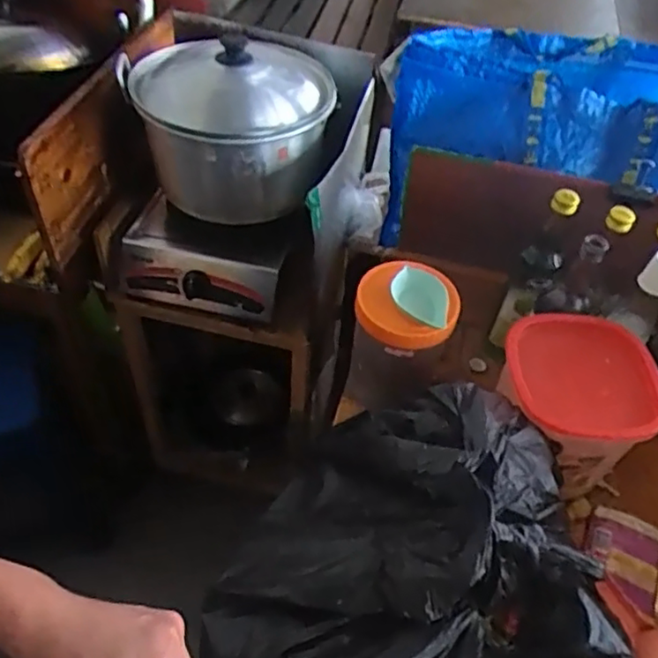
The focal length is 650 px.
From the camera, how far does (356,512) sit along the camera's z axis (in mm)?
605

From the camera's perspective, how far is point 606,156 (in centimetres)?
90.2

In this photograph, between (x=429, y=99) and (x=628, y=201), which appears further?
(x=429, y=99)

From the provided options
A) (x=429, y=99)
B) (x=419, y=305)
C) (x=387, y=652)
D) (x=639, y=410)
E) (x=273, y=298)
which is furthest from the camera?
(x=273, y=298)

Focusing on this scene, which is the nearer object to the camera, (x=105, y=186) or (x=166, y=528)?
(x=105, y=186)

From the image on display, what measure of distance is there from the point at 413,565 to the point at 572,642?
0.13m

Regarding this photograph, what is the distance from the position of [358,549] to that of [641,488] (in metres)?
0.46

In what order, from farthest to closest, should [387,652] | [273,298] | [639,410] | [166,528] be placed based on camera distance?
[166,528], [273,298], [639,410], [387,652]

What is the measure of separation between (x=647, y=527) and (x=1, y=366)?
4.067 feet

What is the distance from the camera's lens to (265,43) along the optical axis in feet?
4.20

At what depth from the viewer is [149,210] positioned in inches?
50.54

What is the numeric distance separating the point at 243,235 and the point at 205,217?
75 millimetres

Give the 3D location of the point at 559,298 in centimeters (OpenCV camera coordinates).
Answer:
(28.0, -3.7, 78.9)

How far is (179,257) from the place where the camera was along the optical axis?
1.14 meters

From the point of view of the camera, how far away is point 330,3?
216.0 cm

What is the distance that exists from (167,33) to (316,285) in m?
0.58

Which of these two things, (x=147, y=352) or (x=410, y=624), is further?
(x=147, y=352)

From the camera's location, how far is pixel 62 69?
1.14m

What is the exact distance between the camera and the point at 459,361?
3.191ft

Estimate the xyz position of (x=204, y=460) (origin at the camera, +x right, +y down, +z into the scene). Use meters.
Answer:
(-0.298, 0.314, 1.550)

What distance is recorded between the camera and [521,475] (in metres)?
0.59

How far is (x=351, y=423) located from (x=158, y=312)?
2.056 ft

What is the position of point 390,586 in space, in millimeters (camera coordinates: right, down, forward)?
(46, 195, 490)
